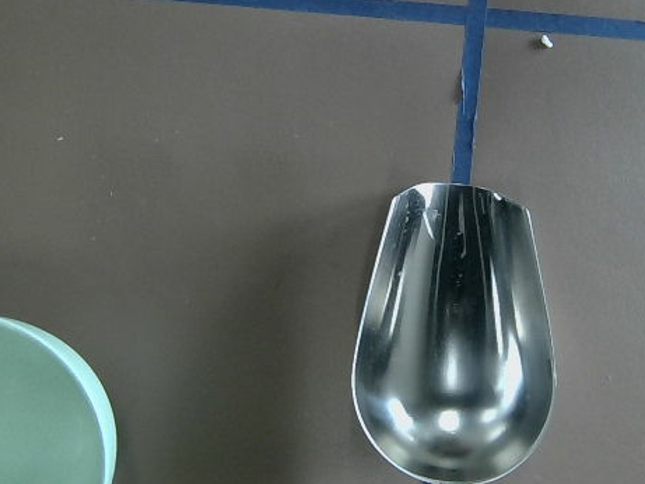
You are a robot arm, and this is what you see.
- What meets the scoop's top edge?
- a strip of blue tape
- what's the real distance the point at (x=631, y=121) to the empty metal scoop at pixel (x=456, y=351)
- ~15.5 cm
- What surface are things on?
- a plain dark brown surface
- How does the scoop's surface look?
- It is smooth and shiny, with bright reflections and dark streaks.
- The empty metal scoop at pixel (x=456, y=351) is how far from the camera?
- ~31.7 cm
